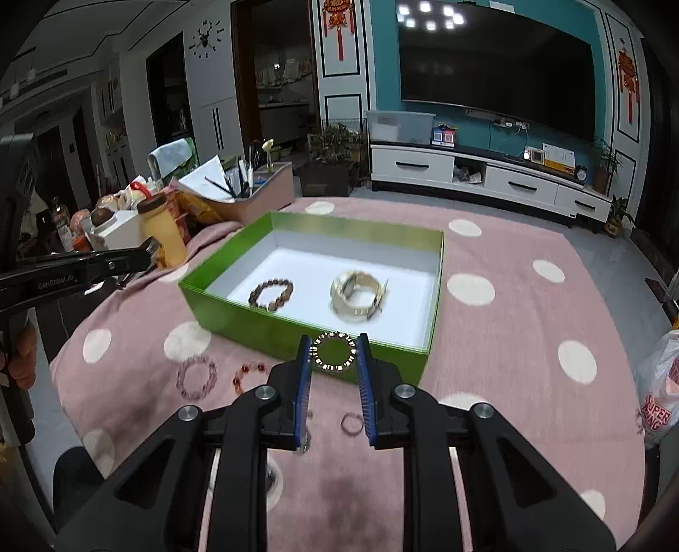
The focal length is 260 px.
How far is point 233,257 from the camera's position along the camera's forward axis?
0.35 metres

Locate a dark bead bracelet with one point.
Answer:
(272, 293)

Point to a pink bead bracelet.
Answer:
[196,378]

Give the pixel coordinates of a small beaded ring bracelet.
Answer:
[333, 351]

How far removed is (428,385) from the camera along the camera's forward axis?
23.0 centimetres

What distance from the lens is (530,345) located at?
0.24 meters

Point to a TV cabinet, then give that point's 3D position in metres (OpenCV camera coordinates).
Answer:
[488, 178], at (1.071, -0.678, 1.517)

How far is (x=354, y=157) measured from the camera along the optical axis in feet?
6.33

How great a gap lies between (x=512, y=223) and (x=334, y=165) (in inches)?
60.08

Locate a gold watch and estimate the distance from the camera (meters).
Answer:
(357, 295), 0.341 meters

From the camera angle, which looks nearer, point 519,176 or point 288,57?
point 519,176

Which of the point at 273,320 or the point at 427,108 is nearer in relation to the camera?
the point at 273,320

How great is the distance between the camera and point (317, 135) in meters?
1.89

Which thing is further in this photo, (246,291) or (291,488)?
(246,291)

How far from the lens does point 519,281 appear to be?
33.9 centimetres

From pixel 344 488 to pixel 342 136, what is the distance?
6.870 ft

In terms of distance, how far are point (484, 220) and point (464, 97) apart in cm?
163.6

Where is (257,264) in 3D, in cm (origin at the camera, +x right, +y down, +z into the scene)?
(-12.6, -1.8, 40.9)

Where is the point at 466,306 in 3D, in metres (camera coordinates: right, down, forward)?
(0.170, 0.040, 0.311)

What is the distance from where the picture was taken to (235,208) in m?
0.52

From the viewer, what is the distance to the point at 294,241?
16.93 inches

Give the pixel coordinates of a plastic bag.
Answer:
[660, 395]

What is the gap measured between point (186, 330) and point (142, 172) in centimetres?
375.5
